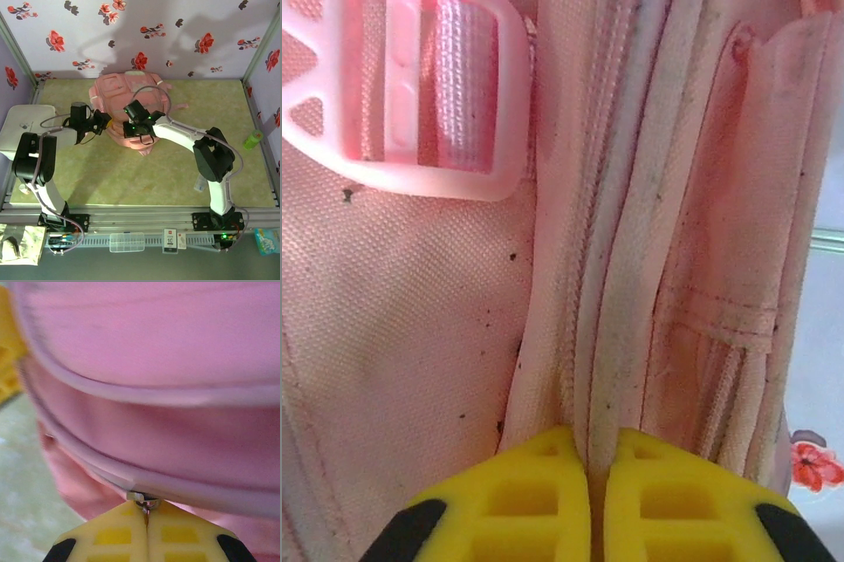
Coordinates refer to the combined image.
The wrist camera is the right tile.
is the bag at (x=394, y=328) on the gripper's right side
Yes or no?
no
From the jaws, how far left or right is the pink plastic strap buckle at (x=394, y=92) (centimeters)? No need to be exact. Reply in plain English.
The sideways correction needed to align the end effector with the pink plastic strap buckle at (x=394, y=92) is 3 cm left.
